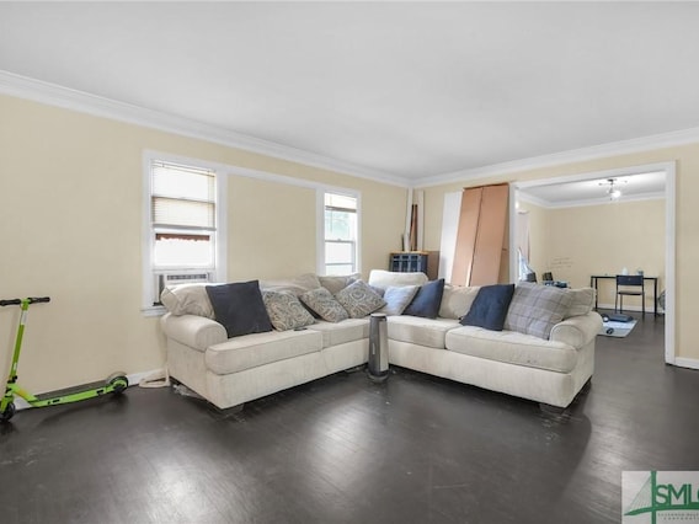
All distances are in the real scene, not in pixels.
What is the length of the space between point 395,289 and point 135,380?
2890 millimetres

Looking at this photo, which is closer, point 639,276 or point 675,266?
point 675,266

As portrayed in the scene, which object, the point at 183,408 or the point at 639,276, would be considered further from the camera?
the point at 639,276

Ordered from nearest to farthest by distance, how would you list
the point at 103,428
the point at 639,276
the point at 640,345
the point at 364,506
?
the point at 364,506 < the point at 103,428 < the point at 640,345 < the point at 639,276

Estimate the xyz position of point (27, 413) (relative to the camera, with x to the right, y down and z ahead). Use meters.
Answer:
(-2.50, 1.18, 2.83)

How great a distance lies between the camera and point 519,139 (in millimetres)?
4228

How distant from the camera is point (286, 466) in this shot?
2.07m

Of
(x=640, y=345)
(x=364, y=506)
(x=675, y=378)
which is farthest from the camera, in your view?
(x=640, y=345)

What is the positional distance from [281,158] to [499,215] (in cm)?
325

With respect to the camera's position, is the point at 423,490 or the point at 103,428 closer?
the point at 423,490

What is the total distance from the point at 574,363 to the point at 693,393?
1.44m

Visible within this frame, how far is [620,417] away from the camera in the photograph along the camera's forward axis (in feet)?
8.67

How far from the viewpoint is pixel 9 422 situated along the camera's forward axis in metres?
2.68

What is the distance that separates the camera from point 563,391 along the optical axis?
2.67m

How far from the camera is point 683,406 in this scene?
2.83m

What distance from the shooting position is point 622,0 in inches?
76.0

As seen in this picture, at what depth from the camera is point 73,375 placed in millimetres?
3151

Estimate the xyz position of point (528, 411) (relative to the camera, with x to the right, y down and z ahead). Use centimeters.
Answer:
(140, 117, 279)

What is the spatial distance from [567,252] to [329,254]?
6.65 m

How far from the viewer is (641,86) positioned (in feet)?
9.52

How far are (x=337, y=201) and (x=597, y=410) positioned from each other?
3.98 meters

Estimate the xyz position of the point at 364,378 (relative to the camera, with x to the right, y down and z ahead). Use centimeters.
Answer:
(16, 117, 363)

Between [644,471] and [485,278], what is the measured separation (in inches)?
140
